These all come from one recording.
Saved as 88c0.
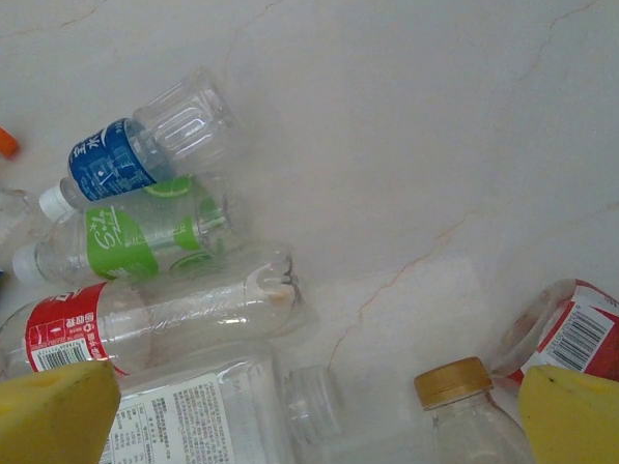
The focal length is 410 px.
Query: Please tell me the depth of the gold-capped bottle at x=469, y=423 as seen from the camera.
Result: 21.3 centimeters
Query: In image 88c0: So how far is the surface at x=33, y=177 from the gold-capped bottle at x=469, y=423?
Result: 38.8 centimeters
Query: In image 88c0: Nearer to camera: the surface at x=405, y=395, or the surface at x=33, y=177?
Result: The surface at x=405, y=395
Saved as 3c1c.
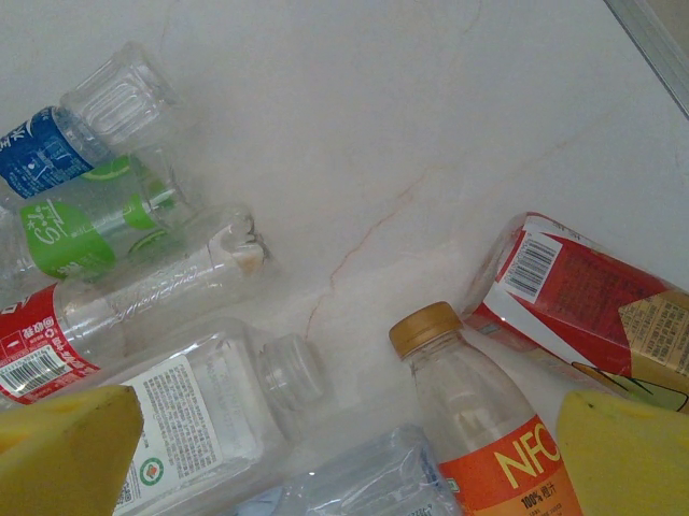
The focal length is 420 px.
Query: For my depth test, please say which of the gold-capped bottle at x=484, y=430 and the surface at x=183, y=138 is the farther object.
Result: The surface at x=183, y=138
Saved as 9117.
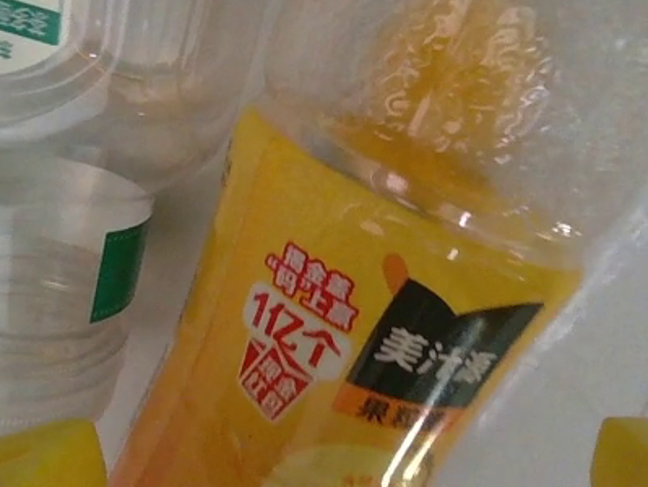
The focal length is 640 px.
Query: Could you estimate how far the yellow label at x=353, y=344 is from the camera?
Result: 8.6 centimeters
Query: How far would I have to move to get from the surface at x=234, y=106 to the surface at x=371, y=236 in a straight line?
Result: 6.6 centimeters
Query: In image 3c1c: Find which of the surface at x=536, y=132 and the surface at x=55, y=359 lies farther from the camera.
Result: The surface at x=536, y=132
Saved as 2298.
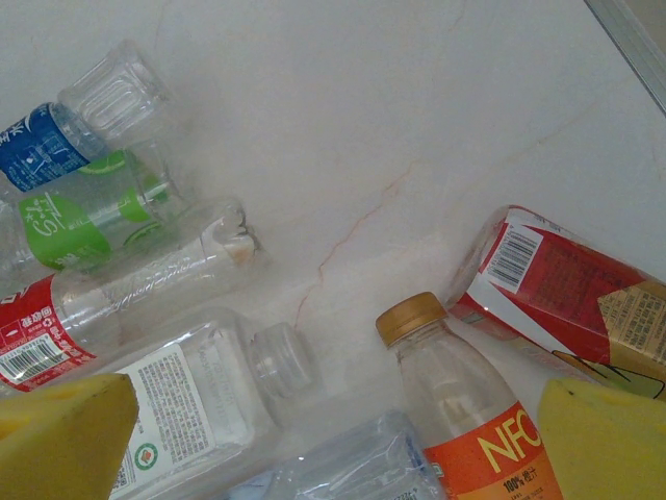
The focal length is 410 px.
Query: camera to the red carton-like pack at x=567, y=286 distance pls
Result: 20.3 centimeters
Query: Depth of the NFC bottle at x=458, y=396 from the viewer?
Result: 21.4 centimeters
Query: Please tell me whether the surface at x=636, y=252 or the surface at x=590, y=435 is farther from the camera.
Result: The surface at x=636, y=252
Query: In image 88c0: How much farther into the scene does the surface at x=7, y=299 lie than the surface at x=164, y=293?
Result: 6.4 centimeters
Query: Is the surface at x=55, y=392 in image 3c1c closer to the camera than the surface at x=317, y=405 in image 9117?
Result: No
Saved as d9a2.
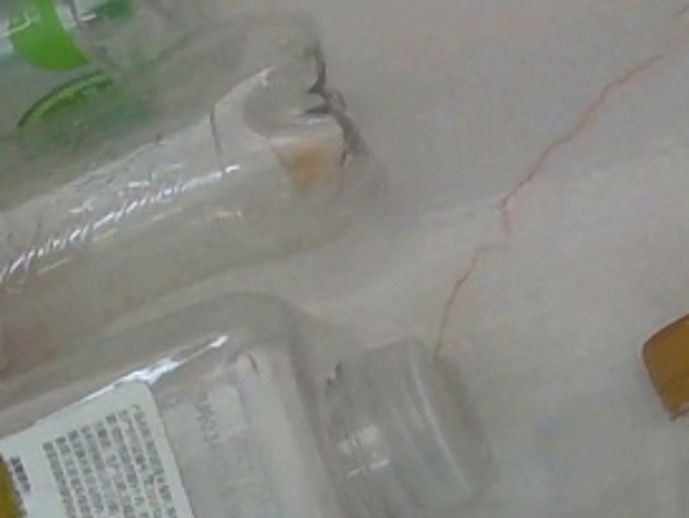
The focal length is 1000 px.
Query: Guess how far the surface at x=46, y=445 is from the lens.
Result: 23.5 centimeters
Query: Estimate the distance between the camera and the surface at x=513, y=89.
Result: 27.5 centimeters
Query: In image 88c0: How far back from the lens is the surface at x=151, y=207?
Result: 26.0 centimeters
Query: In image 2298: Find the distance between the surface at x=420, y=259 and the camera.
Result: 27.9 centimeters
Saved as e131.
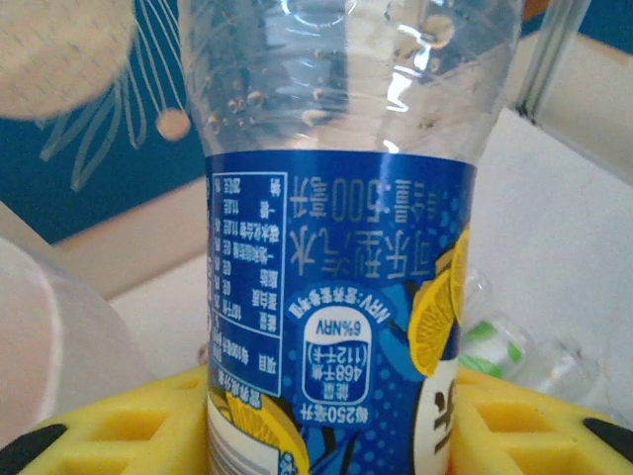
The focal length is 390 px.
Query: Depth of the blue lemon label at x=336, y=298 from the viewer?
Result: 5.4 centimeters
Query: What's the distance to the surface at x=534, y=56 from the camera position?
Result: 67.3 centimeters
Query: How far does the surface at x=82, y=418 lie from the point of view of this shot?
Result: 6.6 centimeters
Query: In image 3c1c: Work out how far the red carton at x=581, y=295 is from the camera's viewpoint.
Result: 20.3 centimeters
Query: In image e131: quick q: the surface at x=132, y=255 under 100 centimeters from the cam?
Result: Yes
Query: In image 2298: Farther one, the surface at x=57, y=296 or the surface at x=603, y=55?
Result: The surface at x=603, y=55
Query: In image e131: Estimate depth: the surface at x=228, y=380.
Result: 6.1 centimeters
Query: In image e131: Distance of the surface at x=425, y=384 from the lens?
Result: 5.9 centimeters
